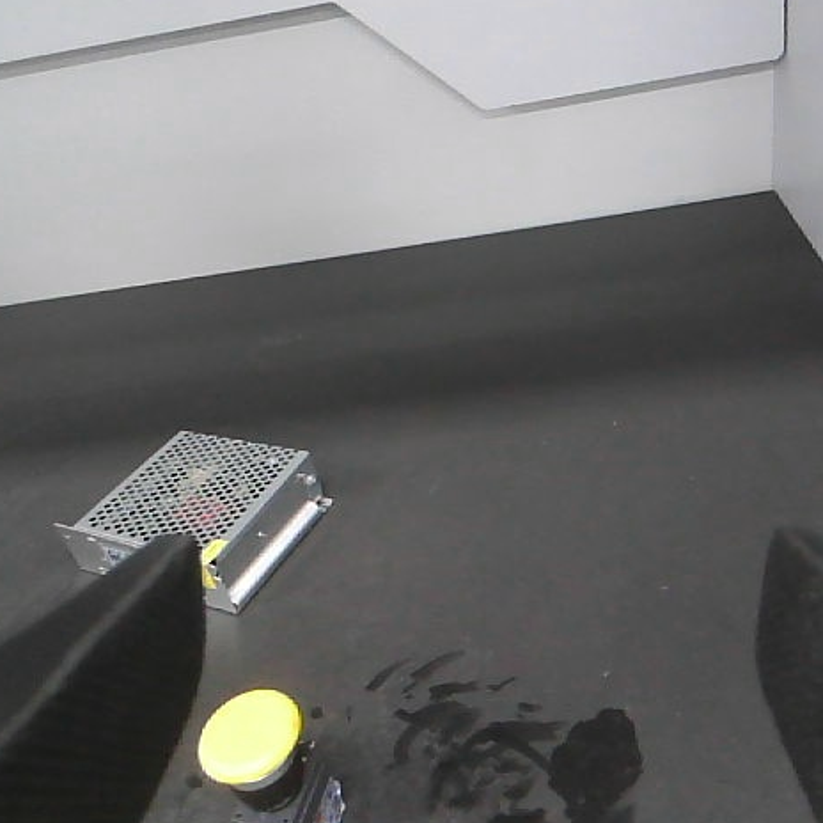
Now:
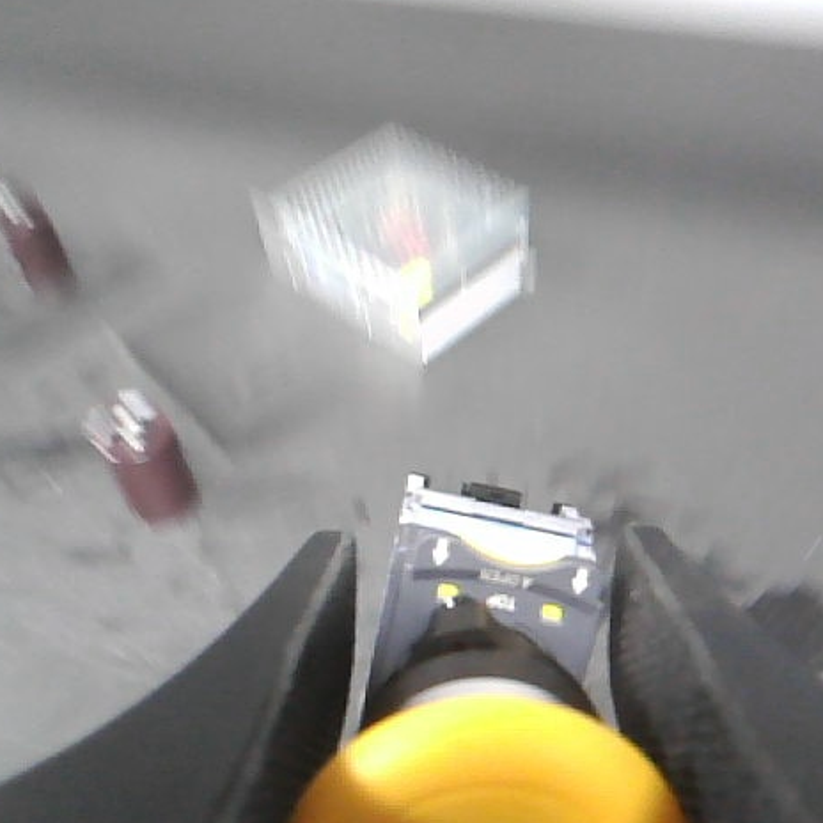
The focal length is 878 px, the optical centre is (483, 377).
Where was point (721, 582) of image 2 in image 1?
[532, 736]
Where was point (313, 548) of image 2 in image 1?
on the gripper
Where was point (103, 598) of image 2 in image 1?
out of view
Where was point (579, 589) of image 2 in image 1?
moved
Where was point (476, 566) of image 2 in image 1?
out of view
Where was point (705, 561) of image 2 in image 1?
[515, 721]
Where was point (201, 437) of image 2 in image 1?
hidden
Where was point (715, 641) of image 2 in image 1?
on the gripper
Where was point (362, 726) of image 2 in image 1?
moved
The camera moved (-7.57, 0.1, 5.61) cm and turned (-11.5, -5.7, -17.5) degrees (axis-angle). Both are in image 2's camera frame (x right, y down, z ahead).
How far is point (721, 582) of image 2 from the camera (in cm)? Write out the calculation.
Same point in image 1: (532, 736)
Lens distortion: small
With the camera's turn undone = (532, 736) rotated by (11.5, 5.7, 17.5) degrees = (535, 558)
Shift in x = 535 - 721 = -186 px
Pixels from centre = 535 - 483 = 52 px
Depth = (focal length * move right - pixels from centre * move ahead) / shift = (878 * (-7.57) - 52 * 5.61) / (-186) = (-6646.46 - 291.72) / (-186) = -6938.18 / (-186) = 37.3 cm
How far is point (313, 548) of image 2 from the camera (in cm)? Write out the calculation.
Same point in image 1: it moves with the camera, so can't triangulate
Estimated depth ≈ 11.0 cm
